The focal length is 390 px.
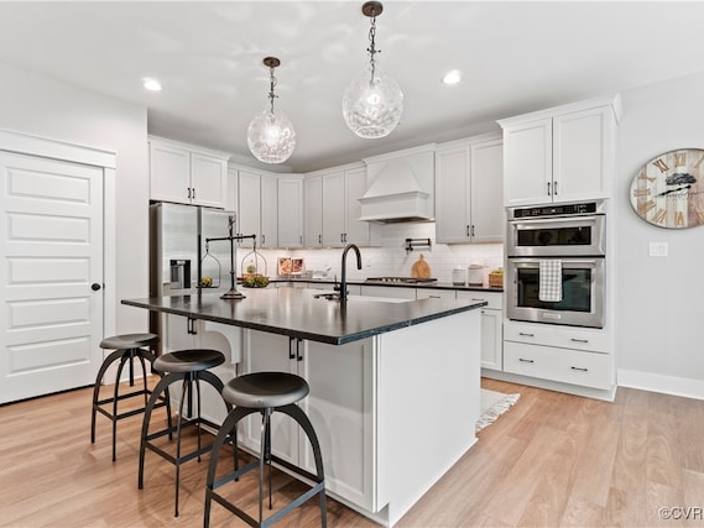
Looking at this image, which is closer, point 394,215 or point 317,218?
point 394,215

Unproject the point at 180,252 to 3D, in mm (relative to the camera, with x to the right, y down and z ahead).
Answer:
(-1865, -121, 4183)

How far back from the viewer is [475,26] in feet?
8.50

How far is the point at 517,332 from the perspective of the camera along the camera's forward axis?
3.70 metres

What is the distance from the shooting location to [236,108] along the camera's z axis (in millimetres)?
3903

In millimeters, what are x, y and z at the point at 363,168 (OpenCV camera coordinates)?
(147, -1293, 5315)

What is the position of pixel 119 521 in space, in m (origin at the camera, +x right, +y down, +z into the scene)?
(-1.03, 1.14, 1.70)

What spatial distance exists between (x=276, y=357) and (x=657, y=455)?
2.29 metres

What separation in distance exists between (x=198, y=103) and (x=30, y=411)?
299 centimetres

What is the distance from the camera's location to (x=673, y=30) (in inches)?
105

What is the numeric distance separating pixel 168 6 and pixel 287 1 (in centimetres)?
73

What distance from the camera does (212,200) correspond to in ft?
15.8

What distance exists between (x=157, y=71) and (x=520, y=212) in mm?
3358

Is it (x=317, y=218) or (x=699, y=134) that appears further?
(x=317, y=218)

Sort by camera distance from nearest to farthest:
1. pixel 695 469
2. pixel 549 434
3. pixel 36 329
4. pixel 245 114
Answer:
pixel 695 469
pixel 549 434
pixel 36 329
pixel 245 114

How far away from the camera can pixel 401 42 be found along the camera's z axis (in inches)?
108

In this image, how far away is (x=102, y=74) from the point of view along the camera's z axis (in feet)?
10.4

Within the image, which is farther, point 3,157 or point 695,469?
point 3,157

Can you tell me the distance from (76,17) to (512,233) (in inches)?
147

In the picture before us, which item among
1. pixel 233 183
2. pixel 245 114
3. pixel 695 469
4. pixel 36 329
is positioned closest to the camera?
pixel 695 469

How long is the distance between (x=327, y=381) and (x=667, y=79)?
385cm

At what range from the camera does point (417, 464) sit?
6.22 feet

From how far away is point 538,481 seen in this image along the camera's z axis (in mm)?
2070
